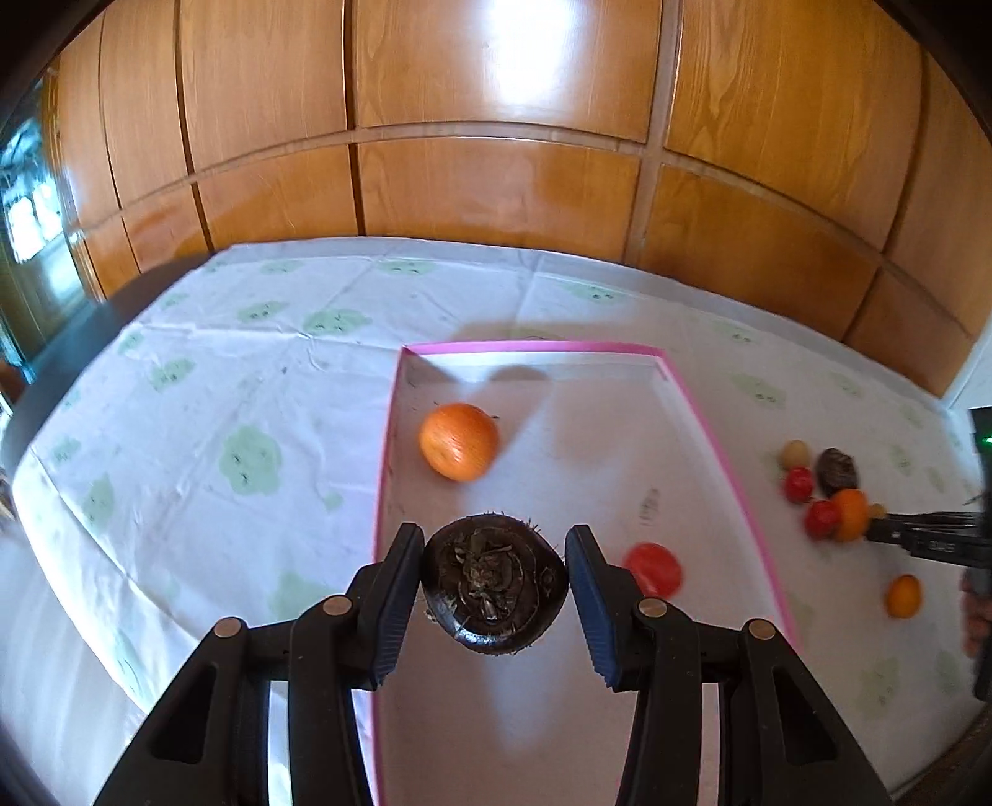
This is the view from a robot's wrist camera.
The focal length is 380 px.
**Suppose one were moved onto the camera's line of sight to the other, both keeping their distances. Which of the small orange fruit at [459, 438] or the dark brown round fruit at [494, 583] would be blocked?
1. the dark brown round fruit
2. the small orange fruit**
2

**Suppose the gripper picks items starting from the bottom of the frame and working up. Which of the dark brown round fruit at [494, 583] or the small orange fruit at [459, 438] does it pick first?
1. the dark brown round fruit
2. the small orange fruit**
1

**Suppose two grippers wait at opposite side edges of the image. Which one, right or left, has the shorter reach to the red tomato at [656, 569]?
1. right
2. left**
1

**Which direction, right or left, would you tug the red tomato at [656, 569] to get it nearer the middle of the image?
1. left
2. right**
1

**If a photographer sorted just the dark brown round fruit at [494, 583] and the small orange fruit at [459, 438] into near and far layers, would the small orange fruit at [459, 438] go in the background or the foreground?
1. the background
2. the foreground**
1

